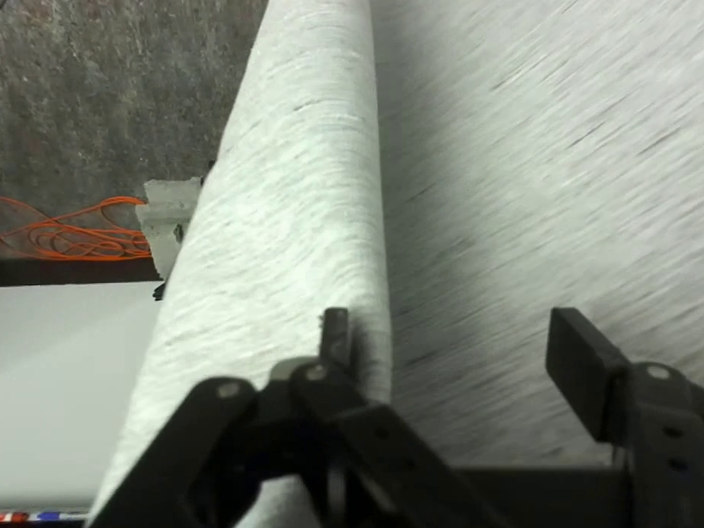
From the viewpoint of this photo, pixel (613, 387) is 13.0cm away.
From where the picture was taken, pixel (610, 477) is about 9.4cm away.
Along the camera's viewing axis, pixel (657, 467) is 8.7cm out.
From pixel (657, 467) to pixel (185, 474) it is 7.5cm.
From where the picture was taken, pixel (480, 477) is about 9.4cm away.
Taking depth into account, pixel (613, 387) and pixel (296, 479) are 7.7cm apart.
Pixel (296, 479) lies at roughly 12.8cm from the camera.
In camera coordinates, pixel (185, 474) has a depth of 9.1cm.
